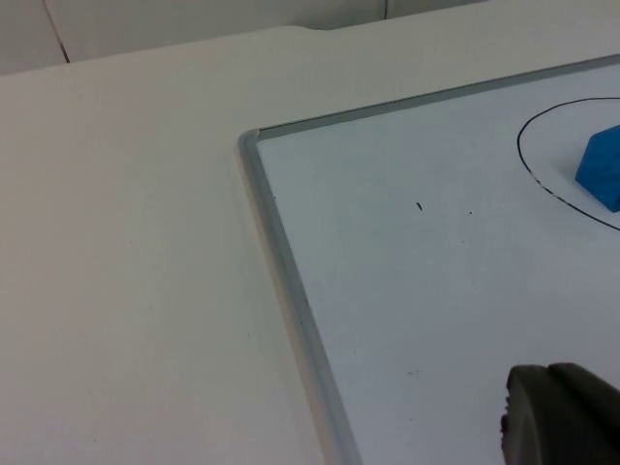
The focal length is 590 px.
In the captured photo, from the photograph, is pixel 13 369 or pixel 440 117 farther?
pixel 440 117

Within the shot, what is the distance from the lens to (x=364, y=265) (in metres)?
0.485

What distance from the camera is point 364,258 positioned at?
0.490 m

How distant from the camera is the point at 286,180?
1.819 ft

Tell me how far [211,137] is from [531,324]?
1.148 ft

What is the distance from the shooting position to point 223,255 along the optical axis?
498 millimetres

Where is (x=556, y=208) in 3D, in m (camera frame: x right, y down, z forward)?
(0.211, -0.030, 0.520)

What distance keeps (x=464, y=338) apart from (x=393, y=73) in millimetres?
345

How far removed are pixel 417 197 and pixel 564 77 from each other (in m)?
0.250

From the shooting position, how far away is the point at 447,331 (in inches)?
17.39

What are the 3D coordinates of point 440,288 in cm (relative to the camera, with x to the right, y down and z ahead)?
(9.9, 3.6, 46.8)

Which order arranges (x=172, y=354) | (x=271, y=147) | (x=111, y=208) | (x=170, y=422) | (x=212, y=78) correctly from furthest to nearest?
(x=212, y=78) > (x=271, y=147) > (x=111, y=208) > (x=172, y=354) > (x=170, y=422)

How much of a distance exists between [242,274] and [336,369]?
0.379 ft

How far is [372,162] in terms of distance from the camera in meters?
0.567

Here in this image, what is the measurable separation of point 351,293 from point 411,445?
0.126 metres

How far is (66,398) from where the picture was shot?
0.416 meters

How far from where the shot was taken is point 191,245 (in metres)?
0.506

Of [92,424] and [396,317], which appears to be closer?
[92,424]

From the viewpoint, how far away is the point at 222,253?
1.639 ft

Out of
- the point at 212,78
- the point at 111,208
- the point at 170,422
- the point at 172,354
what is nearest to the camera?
the point at 170,422

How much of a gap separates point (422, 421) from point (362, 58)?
43.9 centimetres

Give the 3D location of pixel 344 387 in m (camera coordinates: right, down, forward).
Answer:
(0.021, 0.101, 0.414)

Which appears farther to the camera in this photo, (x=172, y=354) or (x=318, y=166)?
(x=318, y=166)
